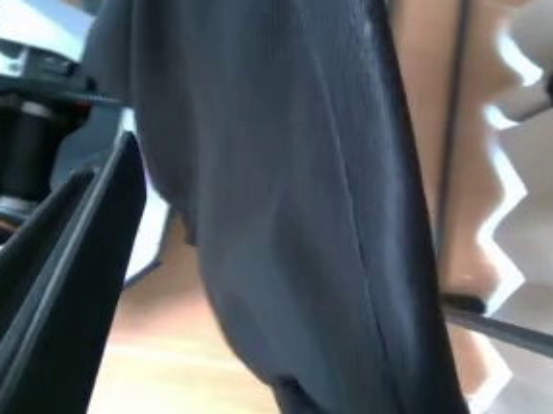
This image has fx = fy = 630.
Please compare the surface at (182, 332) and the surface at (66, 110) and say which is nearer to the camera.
the surface at (66, 110)
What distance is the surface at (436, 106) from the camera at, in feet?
about 4 feet
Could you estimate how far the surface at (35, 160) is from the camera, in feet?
about 3 feet
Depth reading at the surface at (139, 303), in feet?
about 4 feet
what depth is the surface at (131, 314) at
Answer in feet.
about 4 feet
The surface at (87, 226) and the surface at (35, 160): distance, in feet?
about 3 feet
